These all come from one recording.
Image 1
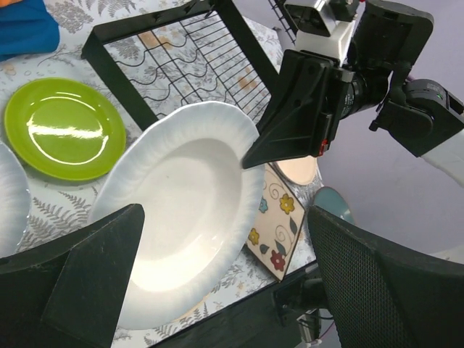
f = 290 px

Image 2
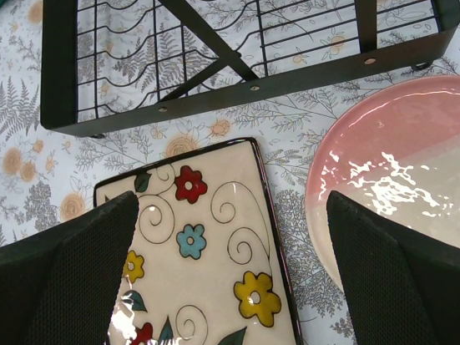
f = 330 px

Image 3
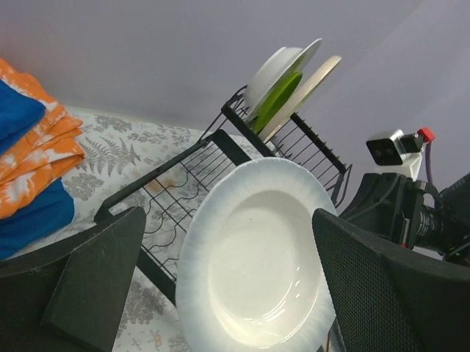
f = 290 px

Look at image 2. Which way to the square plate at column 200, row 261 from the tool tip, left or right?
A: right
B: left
B: left
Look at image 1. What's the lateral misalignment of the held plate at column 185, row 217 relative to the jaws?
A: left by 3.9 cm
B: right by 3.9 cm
A: left by 3.9 cm
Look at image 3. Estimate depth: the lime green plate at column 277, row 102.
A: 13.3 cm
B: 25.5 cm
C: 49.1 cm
C: 49.1 cm
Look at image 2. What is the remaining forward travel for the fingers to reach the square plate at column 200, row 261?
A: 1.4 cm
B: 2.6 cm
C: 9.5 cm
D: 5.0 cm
D: 5.0 cm
